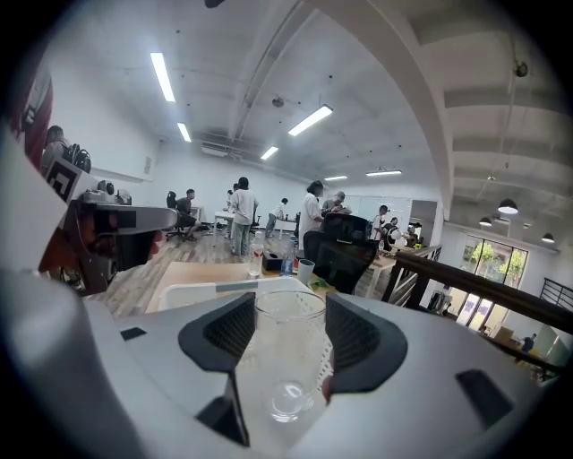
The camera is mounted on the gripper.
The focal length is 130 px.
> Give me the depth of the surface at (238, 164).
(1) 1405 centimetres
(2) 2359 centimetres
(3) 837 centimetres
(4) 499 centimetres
(4) 499 centimetres
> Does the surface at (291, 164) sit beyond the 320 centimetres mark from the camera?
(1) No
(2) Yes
(2) Yes
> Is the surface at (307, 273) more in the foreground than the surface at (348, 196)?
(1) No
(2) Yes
(2) Yes
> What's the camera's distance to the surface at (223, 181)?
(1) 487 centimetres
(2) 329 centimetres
(1) 487 centimetres
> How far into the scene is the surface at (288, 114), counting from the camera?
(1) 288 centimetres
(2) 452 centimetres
(1) 288 centimetres
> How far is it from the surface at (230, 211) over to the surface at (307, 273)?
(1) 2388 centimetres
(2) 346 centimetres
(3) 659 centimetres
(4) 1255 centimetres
(2) 346 centimetres
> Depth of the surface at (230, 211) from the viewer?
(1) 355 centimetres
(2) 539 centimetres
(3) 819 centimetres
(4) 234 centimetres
(1) 355 centimetres
